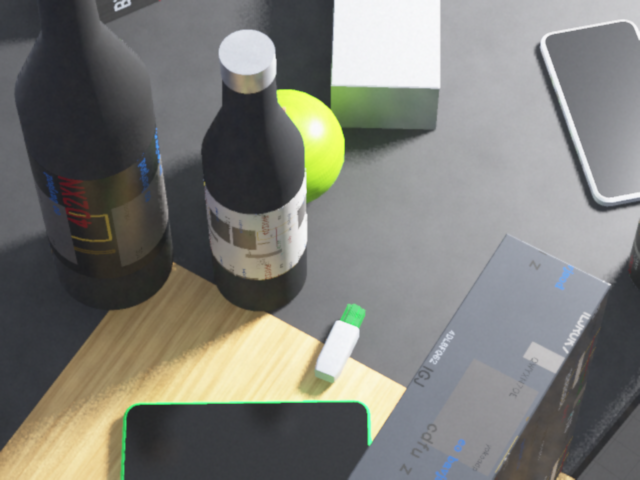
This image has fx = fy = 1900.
Input: How much larger is the depth of the phone at pixel (601, 103) than that of the bottle at pixel (254, 182)?
Output: 19.8 cm
Input: Could you estimate how far the plug at pixel (339, 344) is from the camera?
Output: 117.2 cm
Input: Quick check: how far is the plug at pixel (339, 344) from the bottle at pixel (254, 182)?
Output: 14.5 cm
Input: Find the depth of point (233, 184).
Output: 107.9 cm
